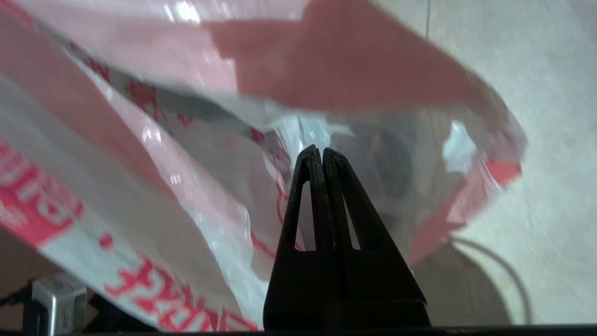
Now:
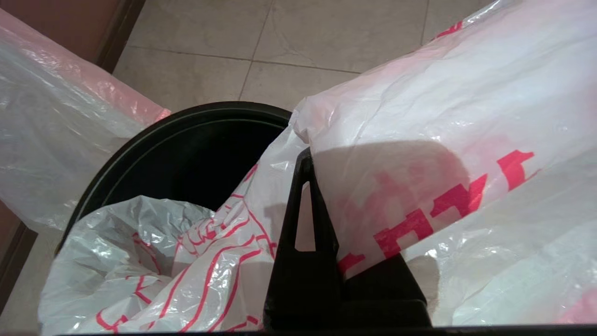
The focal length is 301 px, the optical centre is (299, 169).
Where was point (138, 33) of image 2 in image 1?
out of view
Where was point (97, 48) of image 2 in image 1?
out of view
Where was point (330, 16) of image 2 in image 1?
out of view
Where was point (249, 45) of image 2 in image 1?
out of view
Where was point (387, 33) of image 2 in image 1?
out of view
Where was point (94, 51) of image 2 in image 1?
out of view
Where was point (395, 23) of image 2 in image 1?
out of view
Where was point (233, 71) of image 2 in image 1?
out of view
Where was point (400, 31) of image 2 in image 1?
out of view
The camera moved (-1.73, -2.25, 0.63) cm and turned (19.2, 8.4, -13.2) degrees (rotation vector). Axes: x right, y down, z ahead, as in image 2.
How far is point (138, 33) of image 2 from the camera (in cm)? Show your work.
Same point in image 1: out of view, so can't triangulate
Estimated depth ≈ 63.2 cm
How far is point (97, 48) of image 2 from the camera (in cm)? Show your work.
Same point in image 1: out of view, so can't triangulate
Estimated depth ≈ 57.4 cm
